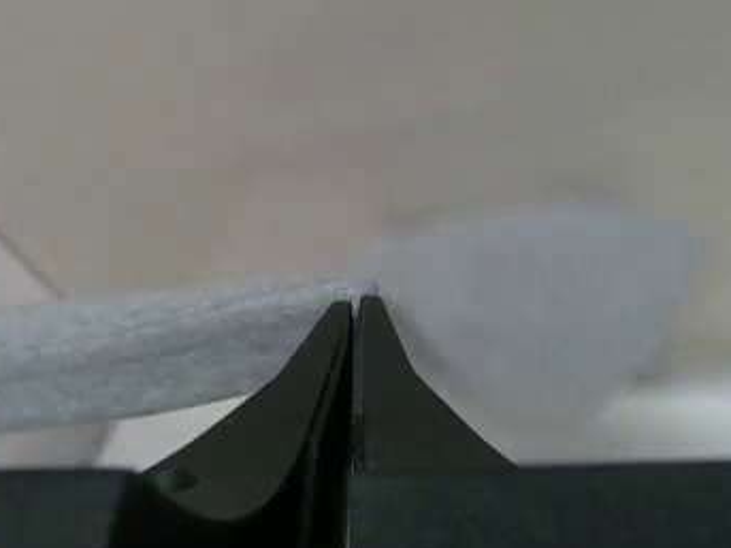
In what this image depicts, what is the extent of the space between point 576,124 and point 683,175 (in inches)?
3.20

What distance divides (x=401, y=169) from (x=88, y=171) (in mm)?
326

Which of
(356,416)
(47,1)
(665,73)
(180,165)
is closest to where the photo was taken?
(356,416)

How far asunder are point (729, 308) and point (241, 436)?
2.071 ft

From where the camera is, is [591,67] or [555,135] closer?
[591,67]

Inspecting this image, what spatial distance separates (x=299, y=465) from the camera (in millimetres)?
81

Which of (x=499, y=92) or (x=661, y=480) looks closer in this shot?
(x=661, y=480)

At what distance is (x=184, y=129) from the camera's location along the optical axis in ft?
2.277

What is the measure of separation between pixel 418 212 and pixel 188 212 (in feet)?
0.773

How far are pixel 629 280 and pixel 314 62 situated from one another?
0.965ft

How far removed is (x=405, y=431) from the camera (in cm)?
8.9

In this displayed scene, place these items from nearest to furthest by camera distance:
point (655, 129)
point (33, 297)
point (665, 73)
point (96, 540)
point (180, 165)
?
point (96, 540), point (665, 73), point (655, 129), point (180, 165), point (33, 297)

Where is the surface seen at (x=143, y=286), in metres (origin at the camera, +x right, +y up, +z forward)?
(-0.244, -0.013, 0.932)

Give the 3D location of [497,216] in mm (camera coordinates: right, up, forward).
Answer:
(103, 45, 650)

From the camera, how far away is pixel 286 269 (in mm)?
805

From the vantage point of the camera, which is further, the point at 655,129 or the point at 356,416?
the point at 655,129

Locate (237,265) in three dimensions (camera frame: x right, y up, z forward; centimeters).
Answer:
(-12.5, 0.9, 83.1)

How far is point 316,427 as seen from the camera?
0.093m

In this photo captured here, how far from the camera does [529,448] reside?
2.422 feet

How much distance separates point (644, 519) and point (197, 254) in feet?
2.708

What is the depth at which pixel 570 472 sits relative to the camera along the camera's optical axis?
34 mm

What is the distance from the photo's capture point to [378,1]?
20.69 inches

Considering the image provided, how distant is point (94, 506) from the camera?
0.112 ft
